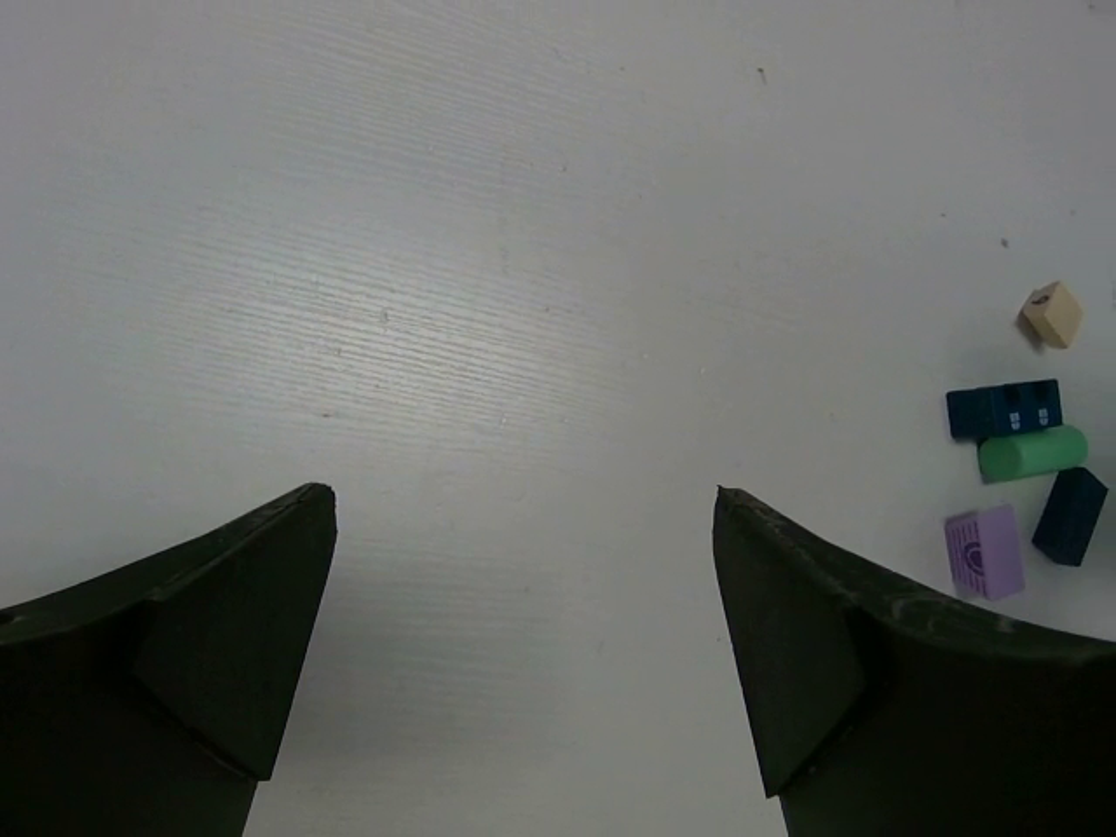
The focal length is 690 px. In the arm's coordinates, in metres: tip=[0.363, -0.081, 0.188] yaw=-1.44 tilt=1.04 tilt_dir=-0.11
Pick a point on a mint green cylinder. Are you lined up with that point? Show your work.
Mint green cylinder: pixel (1029, 454)
Spot straight below the gripper: (395, 499)
Offset right in the picture ≈ 0.370 m
Offset up in the picture ≈ 0.027 m
Picture right, in the arm's axes = (cos(yaw), sin(yaw)) = (cos(-1.44), sin(-1.44)) = (0.130, -0.991)
Picture up, in the arm's axes = (-sin(yaw), cos(yaw)) = (0.991, 0.130)
Move = offset right · picture right + offset up · picture up = 0.370 · (0.130, -0.991) + 0.027 · (0.991, 0.130) = (0.075, -0.363) m
Goal = tip + move = (0.363, -0.081) + (0.075, -0.363) = (0.438, -0.444) m
Distance to move = √(0.075² + (-0.363)²) = 0.371 m
Lined up (within 0.02 m)? 0.371 ≥ 0.02, so no
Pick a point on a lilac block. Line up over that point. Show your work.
Lilac block: pixel (982, 539)
Spot straight below the gripper: (395, 499)
Offset right in the picture ≈ 0.336 m
Offset up in the picture ≈ -0.024 m
Picture right, in the arm's axes = (cos(yaw), sin(yaw)) = (cos(-1.44), sin(-1.44)) = (0.130, -0.991)
Picture up, in the arm's axes = (-sin(yaw), cos(yaw)) = (0.991, 0.130)
Move = offset right · picture right + offset up · picture up = 0.336 · (0.130, -0.991) + (-0.024) · (0.991, 0.130) = (0.020, -0.336) m
Goal = tip + move = (0.363, -0.081) + (0.020, -0.336) = (0.383, -0.417) m
Distance to move = √(0.020² + (-0.336)²) = 0.337 m
Already lined up (within 0.02 m)? 0.337 ≥ 0.02, so no
